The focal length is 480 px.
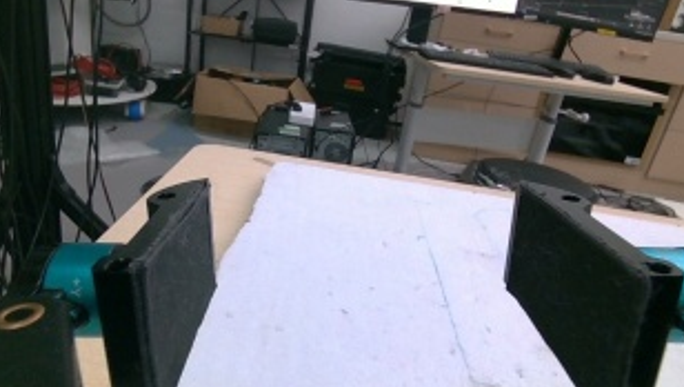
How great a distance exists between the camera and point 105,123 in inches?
98.61

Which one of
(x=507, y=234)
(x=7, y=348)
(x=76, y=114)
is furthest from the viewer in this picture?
(x=76, y=114)

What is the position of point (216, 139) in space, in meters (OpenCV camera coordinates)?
(-0.673, -0.290, 2.542)

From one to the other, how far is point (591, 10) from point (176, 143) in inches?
75.13

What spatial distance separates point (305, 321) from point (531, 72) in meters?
1.564

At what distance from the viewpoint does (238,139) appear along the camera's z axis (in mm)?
2610

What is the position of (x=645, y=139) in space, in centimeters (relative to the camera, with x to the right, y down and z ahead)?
(168.7, -30.4, 277.2)

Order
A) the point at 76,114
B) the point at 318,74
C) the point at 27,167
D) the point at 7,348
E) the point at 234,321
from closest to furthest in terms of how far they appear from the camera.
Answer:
the point at 7,348, the point at 234,321, the point at 27,167, the point at 76,114, the point at 318,74

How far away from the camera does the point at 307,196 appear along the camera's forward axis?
0.398 meters

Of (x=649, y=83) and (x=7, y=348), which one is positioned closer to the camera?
(x=7, y=348)

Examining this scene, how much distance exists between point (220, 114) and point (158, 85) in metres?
0.669

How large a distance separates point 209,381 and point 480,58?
1.607 m

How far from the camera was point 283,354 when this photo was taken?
22.4 cm

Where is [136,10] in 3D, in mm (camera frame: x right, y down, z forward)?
(-1278, -1138, 2911)

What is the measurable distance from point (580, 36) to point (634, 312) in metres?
2.747

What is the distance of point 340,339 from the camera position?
242 mm

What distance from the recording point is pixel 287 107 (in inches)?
69.76

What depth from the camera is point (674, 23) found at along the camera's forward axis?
2687 millimetres

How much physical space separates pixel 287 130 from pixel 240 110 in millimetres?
1044

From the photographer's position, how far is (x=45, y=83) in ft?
3.359

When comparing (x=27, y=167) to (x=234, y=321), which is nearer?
(x=234, y=321)

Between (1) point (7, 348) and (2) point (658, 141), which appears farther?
(2) point (658, 141)

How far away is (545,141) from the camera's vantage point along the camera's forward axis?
203.9 centimetres
